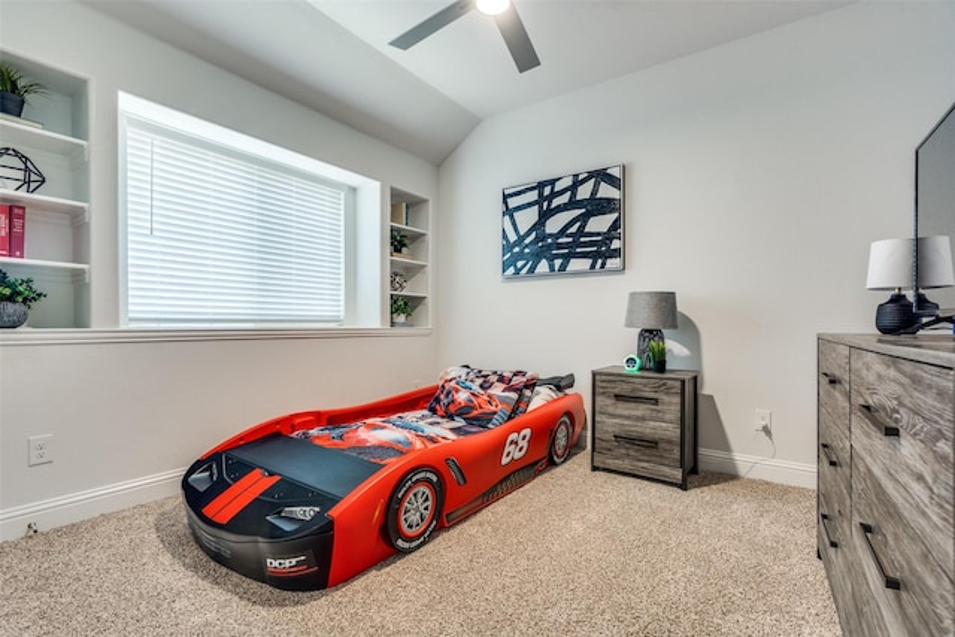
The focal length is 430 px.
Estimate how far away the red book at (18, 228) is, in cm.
182.5
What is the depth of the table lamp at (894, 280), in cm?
157.4
